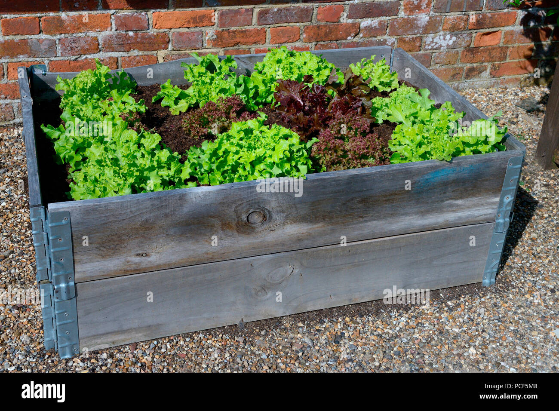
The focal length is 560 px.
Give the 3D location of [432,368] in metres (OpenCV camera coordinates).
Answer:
(0.76, 0.81, 2.79)

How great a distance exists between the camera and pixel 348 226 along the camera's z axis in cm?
286

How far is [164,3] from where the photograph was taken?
4371mm

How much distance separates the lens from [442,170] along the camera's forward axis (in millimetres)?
2859

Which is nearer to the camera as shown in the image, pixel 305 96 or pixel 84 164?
pixel 84 164

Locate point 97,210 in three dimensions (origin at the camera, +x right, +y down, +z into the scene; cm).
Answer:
(-78, 2, 243)

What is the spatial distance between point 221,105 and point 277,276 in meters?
1.16

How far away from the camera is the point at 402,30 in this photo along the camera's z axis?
198 inches

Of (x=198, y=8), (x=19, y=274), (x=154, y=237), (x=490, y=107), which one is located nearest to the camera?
(x=154, y=237)

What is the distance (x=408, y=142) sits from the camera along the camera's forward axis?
10.1 ft

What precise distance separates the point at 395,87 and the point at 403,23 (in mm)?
1225

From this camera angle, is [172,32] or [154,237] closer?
[154,237]

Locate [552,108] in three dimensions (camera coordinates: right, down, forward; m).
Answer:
(2.10, -0.75, 4.34)

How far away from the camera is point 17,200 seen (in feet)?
12.7

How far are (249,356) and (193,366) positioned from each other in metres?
0.28

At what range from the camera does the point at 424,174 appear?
2.84 meters

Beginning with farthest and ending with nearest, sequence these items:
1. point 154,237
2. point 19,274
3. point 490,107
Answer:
point 490,107, point 19,274, point 154,237

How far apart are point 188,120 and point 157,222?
3.50ft

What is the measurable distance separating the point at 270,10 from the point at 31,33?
72.9 inches

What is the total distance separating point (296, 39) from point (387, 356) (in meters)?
2.94

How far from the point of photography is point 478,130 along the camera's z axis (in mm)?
3045

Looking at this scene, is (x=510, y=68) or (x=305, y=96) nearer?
(x=305, y=96)
